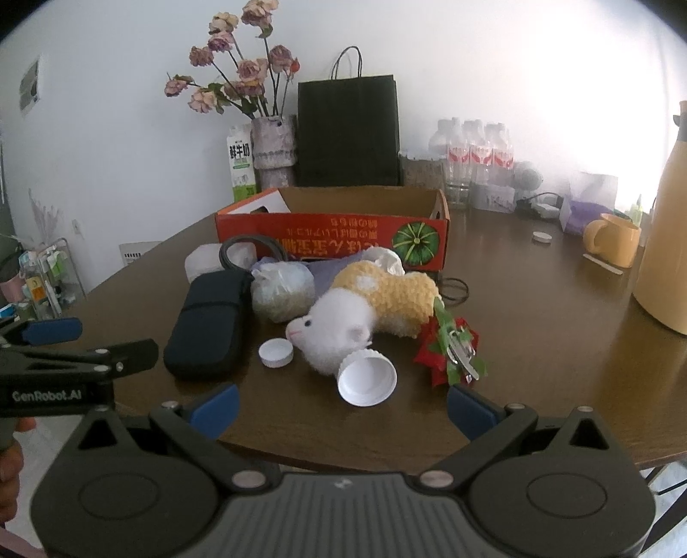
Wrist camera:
Guess how far the spot at pixel (421, 255) is from the lens. Report lengths in millimetres. Tell me briefly.
=> Somewhere near 404 mm.
Guess how far the spot at pixel (368, 271) is from the lens. Report lengths in millimetres. Tell me briefly.
=> Somewhere near 286 mm.
Guess how far the spot at pixel (299, 182) is from the lens. Report lengths in millimetres. Tell me briefly.
=> Somewhere near 849 mm.
Guess how far the spot at pixel (414, 243) is from the lens. Report lengths in millimetres. Tell me briefly.
=> Somewhere near 395 mm.
Guess how far the spot at pixel (344, 334) is from the lens. Report lengths in millimetres. Tell me briefly.
=> Somewhere near 234 mm.
Guess how far the spot at pixel (328, 435) is from the lens. Report lengths in millimetres. Tell me briefly.
=> Somewhere near 209 mm.
The spot at pixel (344, 334) to the spot at pixel (414, 243), how far (millimetres)? Tell me briefly.
=> Close to 211 mm.
Depth estimate for the spot at pixel (184, 159), please. Report lengths in millimetres. Tell me briefly.
=> It's 942 mm away.
